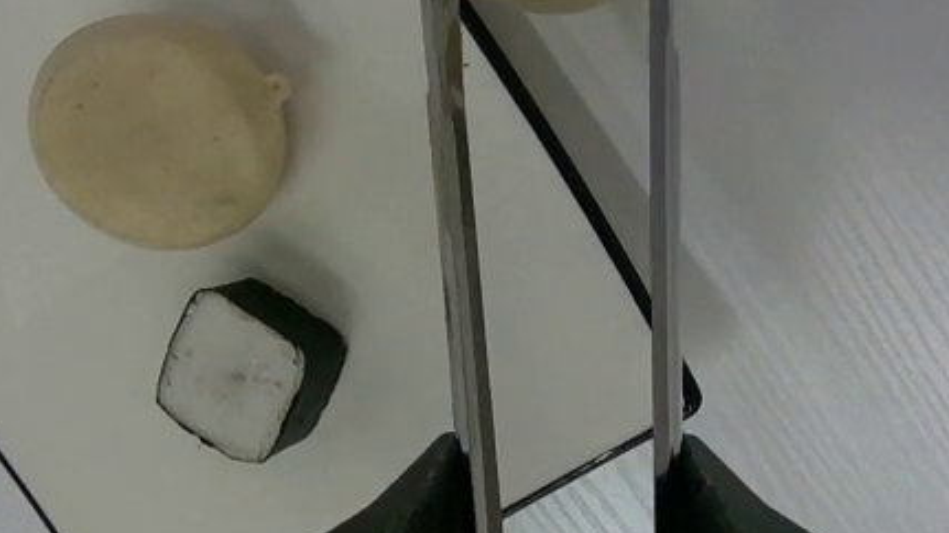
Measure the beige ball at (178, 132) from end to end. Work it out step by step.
Physical size ~ 5.9 cm
Opposite edges: (29, 128), (284, 136)
Size in the image = sqrt((284 - 29)**2 + (136 - 128)**2) = 255 px
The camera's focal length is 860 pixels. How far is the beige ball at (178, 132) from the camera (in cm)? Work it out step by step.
Depth = focal length * physical size / size in the image = 860 * 5.9 / 255 = 19.9 cm
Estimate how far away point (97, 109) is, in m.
0.204
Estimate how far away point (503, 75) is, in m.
0.219
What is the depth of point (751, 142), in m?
0.220
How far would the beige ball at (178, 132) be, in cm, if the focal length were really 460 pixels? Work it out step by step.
Depth = focal length * physical size / size in the image = 460 * 5.9 / 255 = 10.6 cm
